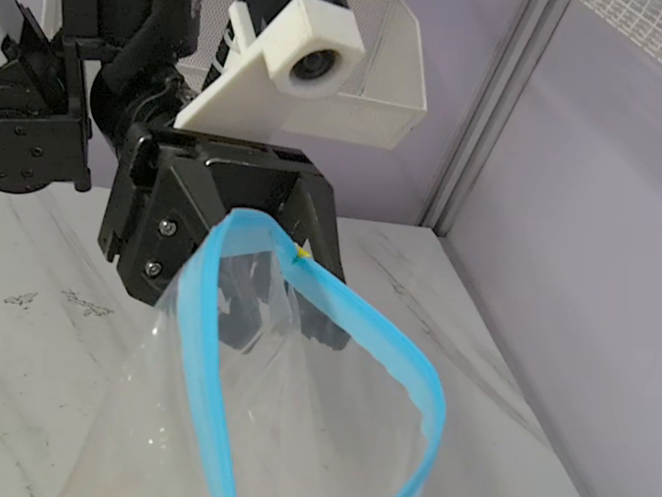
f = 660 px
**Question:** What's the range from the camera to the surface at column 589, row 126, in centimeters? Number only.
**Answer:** 68.1

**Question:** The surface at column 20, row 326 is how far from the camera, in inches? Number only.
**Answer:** 19.8

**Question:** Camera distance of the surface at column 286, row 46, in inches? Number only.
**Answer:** 10.5

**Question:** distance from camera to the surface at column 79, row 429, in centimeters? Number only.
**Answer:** 45.0

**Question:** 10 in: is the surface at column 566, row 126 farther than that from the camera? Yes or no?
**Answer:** yes

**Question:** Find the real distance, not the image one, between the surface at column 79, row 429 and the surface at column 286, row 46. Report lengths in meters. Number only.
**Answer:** 0.315

